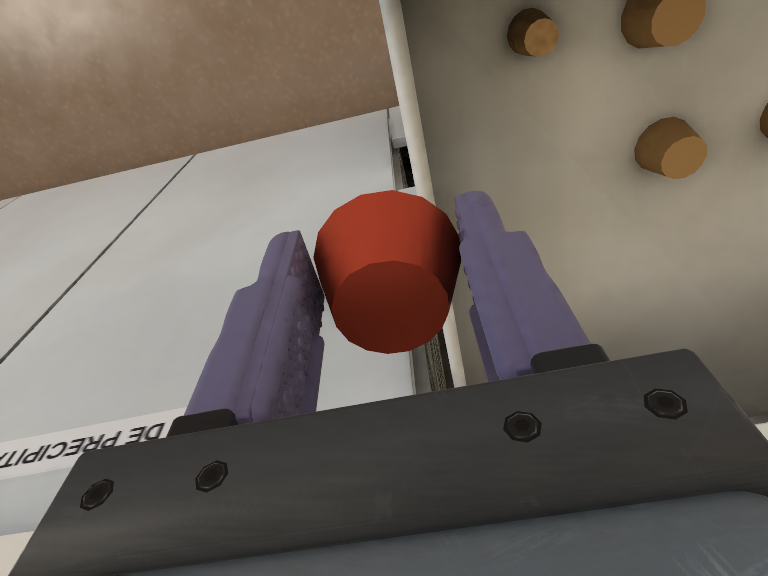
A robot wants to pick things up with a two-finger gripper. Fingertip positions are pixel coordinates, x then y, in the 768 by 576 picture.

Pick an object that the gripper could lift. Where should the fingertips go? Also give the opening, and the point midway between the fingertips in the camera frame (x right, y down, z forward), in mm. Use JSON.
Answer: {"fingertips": [[633, 182], [699, 105]], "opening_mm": 55, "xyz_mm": [181, -92, 296]}

